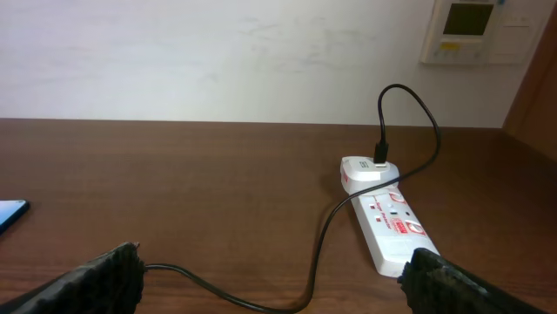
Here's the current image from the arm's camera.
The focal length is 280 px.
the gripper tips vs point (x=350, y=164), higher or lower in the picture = Lower.
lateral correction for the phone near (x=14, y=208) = Left.
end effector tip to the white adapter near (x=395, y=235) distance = 25.2 centimeters.
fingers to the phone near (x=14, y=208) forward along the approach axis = 21.0 centimeters.
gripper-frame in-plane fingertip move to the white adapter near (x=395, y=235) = Right by 12.9 centimeters and down by 13.3 centimeters.
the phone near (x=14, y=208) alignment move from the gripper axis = Left by 32.1 centimeters and down by 13.0 centimeters.
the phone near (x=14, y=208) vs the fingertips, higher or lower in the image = Higher.
